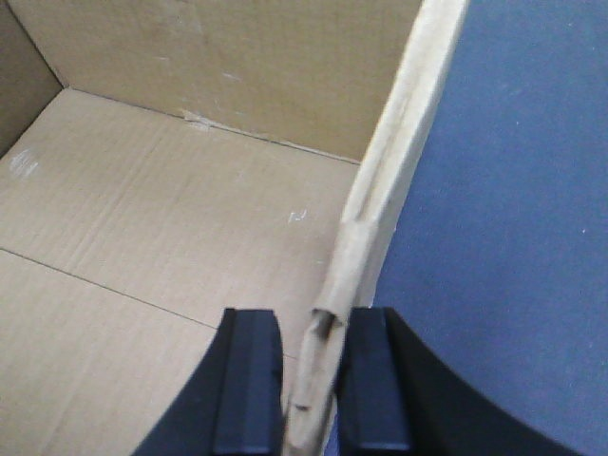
**Question:** camera to the surface at 36,387 distance pls
a: 283mm b: 508mm c: 911mm d: 1634mm
**Answer:** a

**Question:** Compute the depth of the surface at 446,314 in camera coordinates.
a: 195mm b: 1551mm c: 776mm d: 389mm
**Answer:** d

**Question:** How far into the scene is the surface at 464,162, counting from the camera?
a: 783mm b: 270mm c: 460mm
**Answer:** c

